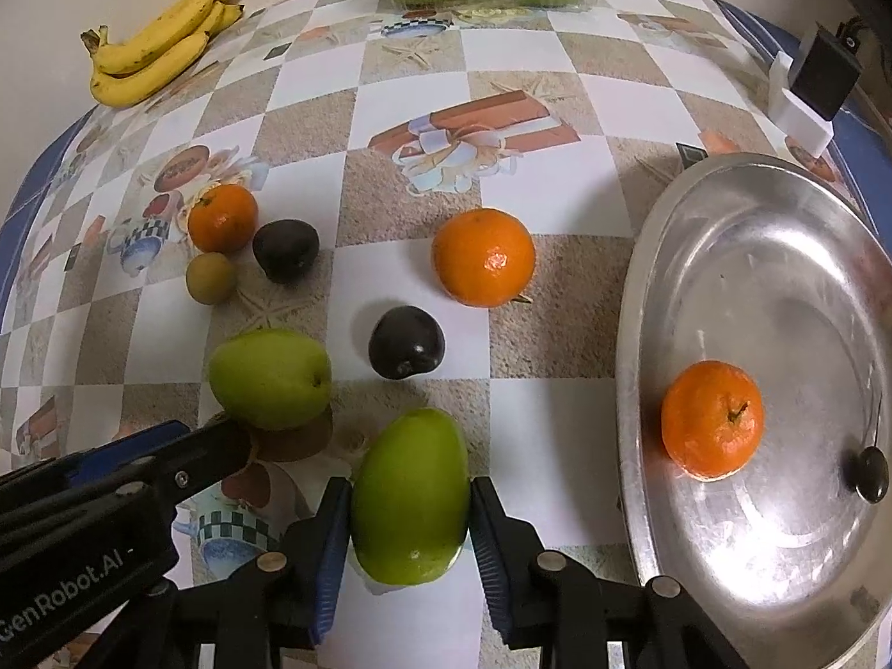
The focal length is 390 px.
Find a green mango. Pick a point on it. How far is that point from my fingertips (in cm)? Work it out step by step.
Where the fingertips would meet: at (409, 496), depth: about 12.9 cm
Green mango: at (409, 503), depth: about 10.2 cm
Ahead = object depth - fingertip depth = 10.2 - 12.9 = -2.7 cm
Right of the fingertips: about 0.0 cm
Down from the fingertips: about -0.6 cm
Distance = sqrt(ahead^2 + right^2 + down^2) = sqrt((-2.7)^2 + 0.0^2 + (-0.6)^2) = 2.8 cm
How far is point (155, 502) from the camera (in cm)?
7.4
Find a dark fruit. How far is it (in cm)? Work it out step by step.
Pixel: (406, 345)
Edges: (368, 350), (441, 332)
Span in pixels = sqrt((441 - 368)^2 + (350 - 332)^2) = 75 px
Physical span: about 2.6 cm
Depth = focal length * physical span / span in pixels = 390 * 2.6 / 75 = 13.5 cm
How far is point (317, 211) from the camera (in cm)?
17.4
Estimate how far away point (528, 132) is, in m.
0.157
